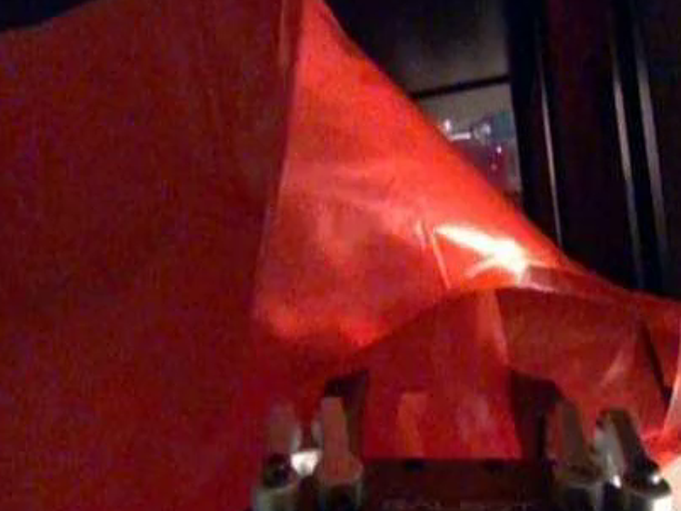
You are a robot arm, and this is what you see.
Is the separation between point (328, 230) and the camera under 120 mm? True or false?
False
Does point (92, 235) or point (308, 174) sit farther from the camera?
Point (92, 235)
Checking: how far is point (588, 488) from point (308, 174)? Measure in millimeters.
110 mm
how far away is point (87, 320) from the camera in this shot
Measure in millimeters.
249 mm
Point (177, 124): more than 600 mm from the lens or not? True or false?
False
